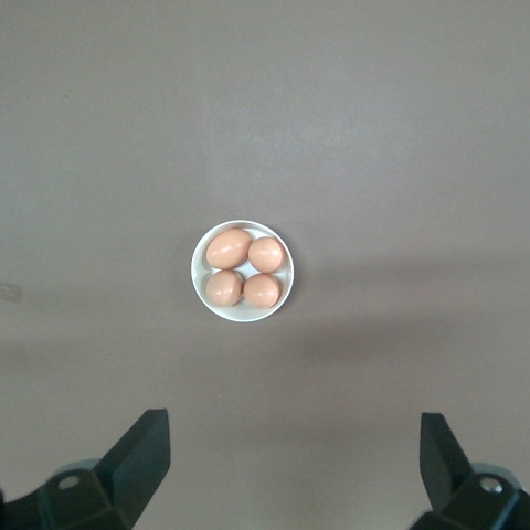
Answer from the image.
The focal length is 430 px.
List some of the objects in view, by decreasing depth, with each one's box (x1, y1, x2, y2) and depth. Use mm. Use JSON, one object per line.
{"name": "white bowl", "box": [191, 220, 294, 322], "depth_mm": 507}
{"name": "brown egg", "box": [205, 229, 252, 269], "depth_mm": 495}
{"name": "brown egg", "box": [205, 271, 243, 307], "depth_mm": 495}
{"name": "brown egg", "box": [244, 274, 280, 309], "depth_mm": 492}
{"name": "brown egg", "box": [248, 237, 285, 274], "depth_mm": 486}

